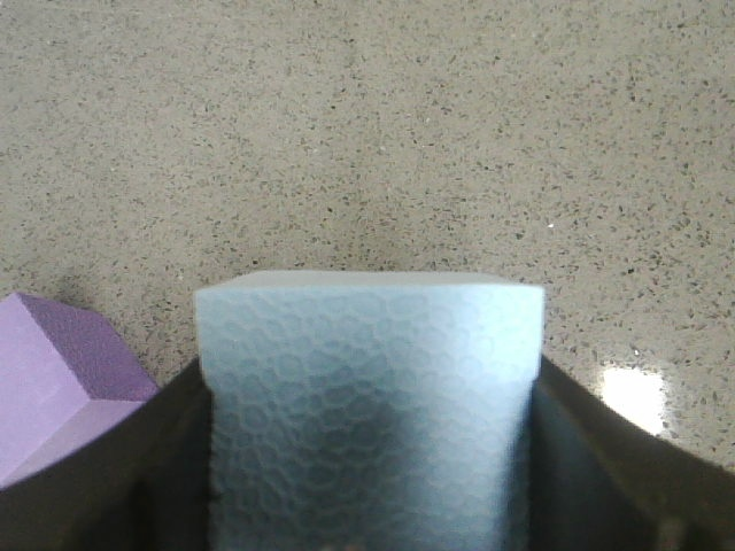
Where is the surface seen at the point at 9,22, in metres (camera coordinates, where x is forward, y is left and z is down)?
(0.356, 0.226, -0.143)

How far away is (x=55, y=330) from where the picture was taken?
23.1 cm

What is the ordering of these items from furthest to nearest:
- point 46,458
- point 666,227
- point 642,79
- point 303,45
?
1. point 303,45
2. point 642,79
3. point 666,227
4. point 46,458

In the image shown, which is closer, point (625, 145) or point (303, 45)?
point (625, 145)

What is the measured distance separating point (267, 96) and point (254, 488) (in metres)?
0.252

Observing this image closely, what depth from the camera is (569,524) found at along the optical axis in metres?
0.082

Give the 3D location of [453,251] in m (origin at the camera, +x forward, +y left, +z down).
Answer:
(0.269, -0.041, 0.001)

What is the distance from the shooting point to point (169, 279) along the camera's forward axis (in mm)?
287

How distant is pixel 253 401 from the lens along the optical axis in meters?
0.094

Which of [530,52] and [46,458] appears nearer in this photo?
[46,458]

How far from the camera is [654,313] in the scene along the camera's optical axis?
9.76 inches

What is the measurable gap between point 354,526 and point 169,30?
319 mm

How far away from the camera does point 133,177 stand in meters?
0.308

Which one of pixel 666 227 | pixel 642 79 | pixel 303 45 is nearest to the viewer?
pixel 666 227

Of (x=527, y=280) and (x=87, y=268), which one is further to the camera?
(x=87, y=268)

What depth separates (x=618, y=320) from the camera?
9.81 inches

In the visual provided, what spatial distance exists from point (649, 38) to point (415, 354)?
0.871ft

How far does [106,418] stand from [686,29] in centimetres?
32.6

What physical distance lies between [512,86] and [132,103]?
0.211 metres

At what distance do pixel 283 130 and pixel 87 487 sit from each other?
253 millimetres

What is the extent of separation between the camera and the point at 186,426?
84 mm

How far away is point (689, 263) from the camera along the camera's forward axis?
0.252 m

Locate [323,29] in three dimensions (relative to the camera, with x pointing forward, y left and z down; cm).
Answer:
(31.9, 2.5, -12.4)
